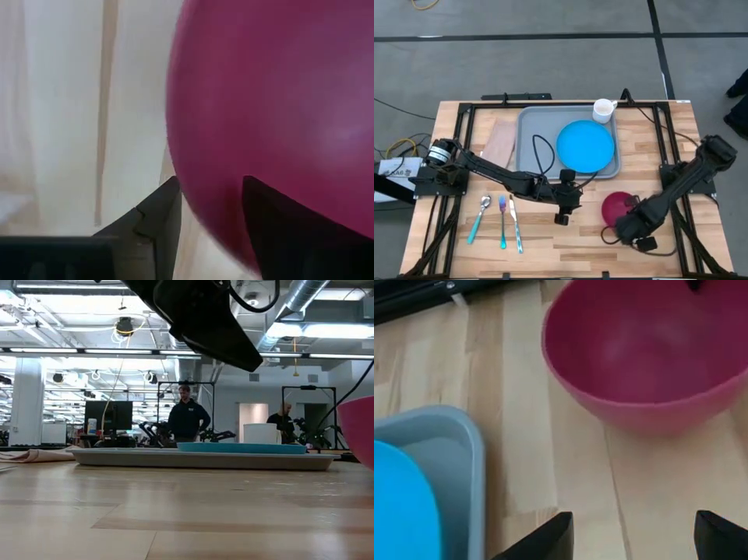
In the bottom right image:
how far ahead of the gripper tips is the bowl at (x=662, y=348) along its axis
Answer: about 202 millimetres
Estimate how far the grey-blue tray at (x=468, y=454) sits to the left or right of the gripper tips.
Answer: left: 126 millimetres
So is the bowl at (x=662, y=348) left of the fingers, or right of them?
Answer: right
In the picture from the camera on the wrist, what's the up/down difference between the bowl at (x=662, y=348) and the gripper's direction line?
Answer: up: 51 millimetres
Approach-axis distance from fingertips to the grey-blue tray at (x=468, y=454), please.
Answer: about 176 millimetres
